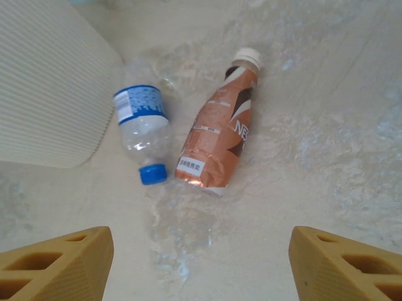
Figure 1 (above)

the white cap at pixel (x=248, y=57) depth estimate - 27.2cm
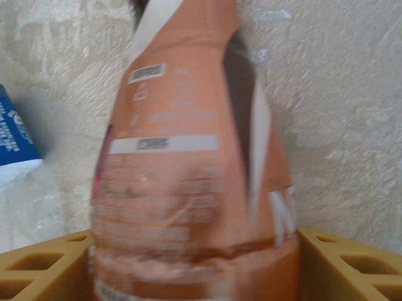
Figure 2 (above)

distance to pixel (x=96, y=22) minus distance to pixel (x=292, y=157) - 2.1cm
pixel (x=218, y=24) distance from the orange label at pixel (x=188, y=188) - 4.1cm
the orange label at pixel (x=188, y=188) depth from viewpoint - 5.2cm
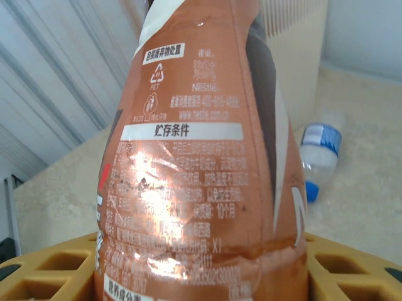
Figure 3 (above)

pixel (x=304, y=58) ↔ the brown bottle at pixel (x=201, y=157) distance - 35.7cm
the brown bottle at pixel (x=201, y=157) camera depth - 5.2cm
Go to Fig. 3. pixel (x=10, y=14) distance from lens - 49.6cm
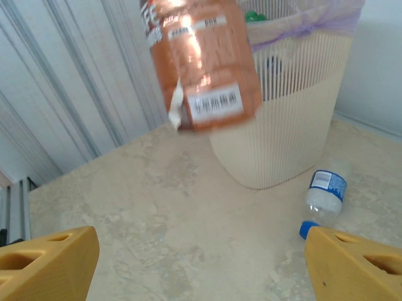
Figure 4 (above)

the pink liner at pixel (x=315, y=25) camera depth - 28.8cm
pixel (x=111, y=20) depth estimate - 59.5cm
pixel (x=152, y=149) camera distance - 64.3cm
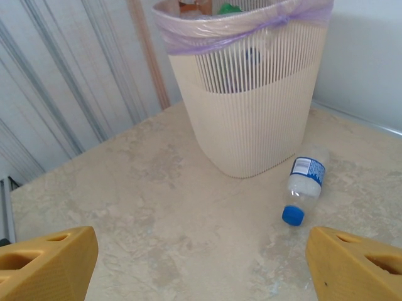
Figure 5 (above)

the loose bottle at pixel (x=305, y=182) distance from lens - 39.8cm
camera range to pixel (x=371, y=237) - 36.3cm
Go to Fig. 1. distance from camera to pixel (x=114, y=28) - 40.9cm
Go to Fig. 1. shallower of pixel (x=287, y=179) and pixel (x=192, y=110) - Pixel (x=287, y=179)
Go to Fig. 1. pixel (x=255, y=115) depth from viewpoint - 28.2cm
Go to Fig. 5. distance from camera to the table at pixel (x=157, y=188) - 51.2cm
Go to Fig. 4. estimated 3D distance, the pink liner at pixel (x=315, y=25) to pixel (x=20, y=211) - 66.9cm
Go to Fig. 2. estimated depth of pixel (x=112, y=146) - 6.2cm
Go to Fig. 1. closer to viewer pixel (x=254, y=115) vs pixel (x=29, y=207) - Pixel (x=254, y=115)
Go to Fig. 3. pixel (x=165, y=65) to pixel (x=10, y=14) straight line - 62.5cm
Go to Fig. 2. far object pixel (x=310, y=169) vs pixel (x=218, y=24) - Pixel (x=310, y=169)
